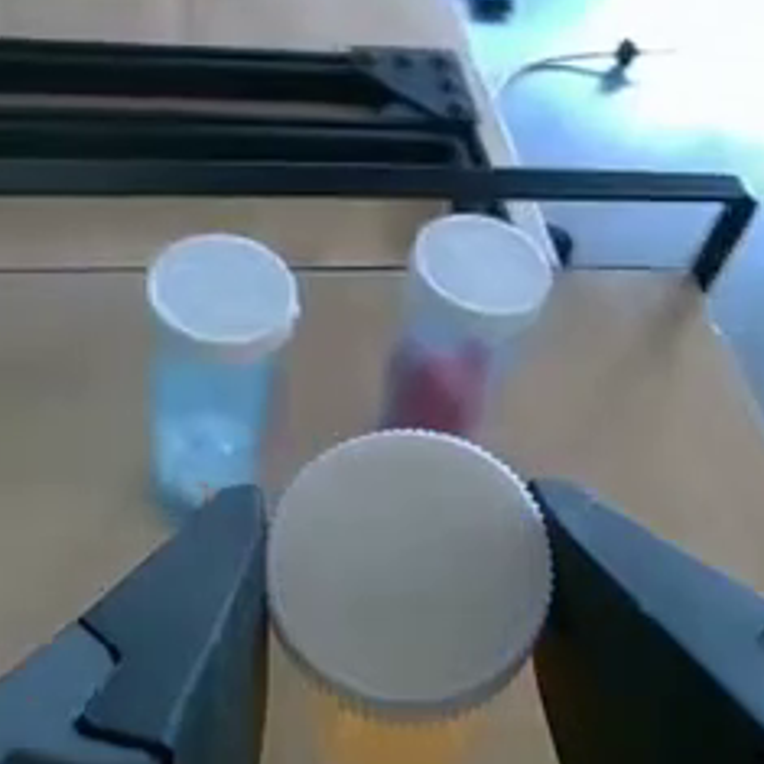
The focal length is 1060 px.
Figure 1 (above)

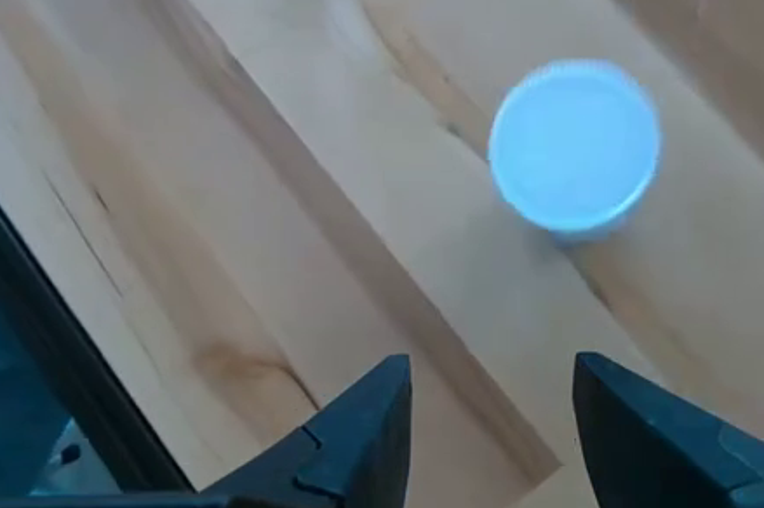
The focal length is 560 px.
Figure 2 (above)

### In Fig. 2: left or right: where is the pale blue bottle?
Right.

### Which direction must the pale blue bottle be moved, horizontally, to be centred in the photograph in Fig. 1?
Right.

